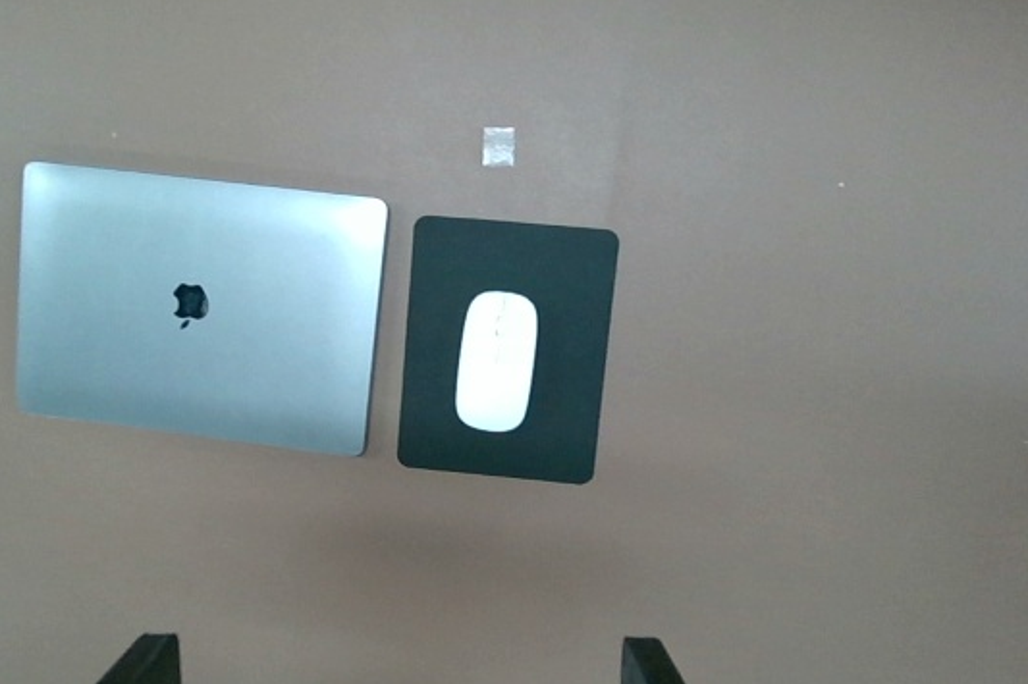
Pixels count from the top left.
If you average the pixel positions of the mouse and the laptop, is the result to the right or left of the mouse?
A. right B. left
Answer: B
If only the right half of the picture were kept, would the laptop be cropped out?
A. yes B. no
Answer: A
